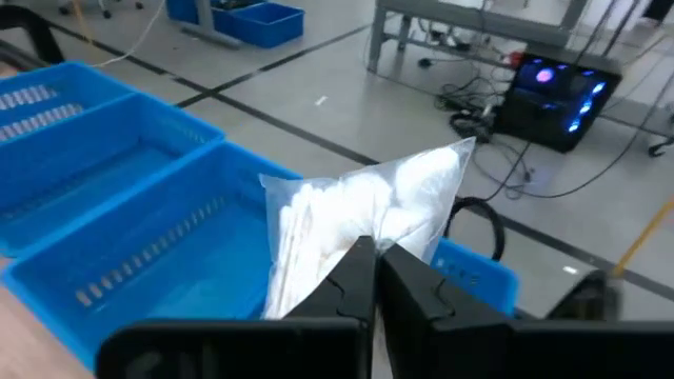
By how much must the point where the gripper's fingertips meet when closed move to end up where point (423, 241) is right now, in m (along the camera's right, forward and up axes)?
(0.018, 0.006, 0.002)

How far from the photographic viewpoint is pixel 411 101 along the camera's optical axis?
7.479 ft

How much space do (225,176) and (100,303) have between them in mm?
121

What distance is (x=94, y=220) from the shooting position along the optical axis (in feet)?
0.667

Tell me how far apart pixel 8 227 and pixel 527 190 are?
1863 millimetres

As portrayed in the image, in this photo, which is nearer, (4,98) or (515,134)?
(4,98)

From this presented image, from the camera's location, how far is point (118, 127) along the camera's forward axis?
1.012 ft

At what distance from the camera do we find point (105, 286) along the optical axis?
0.220 metres

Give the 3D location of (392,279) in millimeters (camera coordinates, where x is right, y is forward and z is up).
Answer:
(12, 79, -21)

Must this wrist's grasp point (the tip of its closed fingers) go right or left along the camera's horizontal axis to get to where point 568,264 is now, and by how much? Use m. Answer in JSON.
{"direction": "right", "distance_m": 0.906}

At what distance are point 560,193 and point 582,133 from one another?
1.519 feet

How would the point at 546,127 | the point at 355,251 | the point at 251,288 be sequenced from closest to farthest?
the point at 355,251 < the point at 251,288 < the point at 546,127

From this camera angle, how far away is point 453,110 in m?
2.249

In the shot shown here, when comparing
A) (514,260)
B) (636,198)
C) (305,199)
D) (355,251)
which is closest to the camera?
(355,251)

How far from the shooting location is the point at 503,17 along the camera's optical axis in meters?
1.995

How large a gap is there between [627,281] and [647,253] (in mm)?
244

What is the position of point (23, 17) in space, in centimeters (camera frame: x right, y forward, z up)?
(-46.3, 49.9, 25.6)

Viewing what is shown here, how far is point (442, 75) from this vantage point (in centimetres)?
263.8

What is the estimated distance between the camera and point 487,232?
1.398 meters

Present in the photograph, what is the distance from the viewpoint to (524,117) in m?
2.018

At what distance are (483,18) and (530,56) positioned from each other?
414 mm

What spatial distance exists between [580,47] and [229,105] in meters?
2.061

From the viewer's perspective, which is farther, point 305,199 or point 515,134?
point 515,134

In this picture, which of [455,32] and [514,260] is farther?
[455,32]

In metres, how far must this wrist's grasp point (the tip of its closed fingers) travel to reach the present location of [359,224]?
0.011

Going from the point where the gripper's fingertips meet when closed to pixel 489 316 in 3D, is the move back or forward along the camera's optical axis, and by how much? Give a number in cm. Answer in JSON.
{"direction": "back", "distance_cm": 5.1}

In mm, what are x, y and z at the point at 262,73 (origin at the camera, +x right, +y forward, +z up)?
(-540, 2422, 841)
